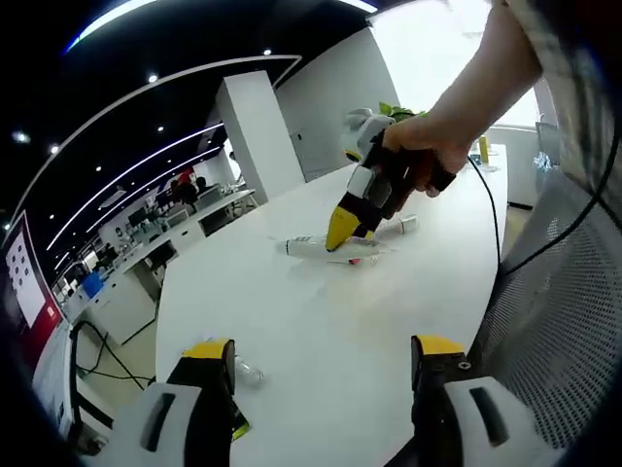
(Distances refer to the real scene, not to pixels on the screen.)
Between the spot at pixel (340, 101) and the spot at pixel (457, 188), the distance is two hundred seventy-eight centimetres.
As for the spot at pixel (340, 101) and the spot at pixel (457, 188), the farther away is the spot at pixel (340, 101).
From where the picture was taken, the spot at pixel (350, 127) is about twenty-four centimetres away.
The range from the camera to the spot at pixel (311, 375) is twenty-one centimetres.
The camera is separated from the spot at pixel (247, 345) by twenty-eight centimetres.
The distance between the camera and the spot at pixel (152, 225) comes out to three hundred fifty-six centimetres.
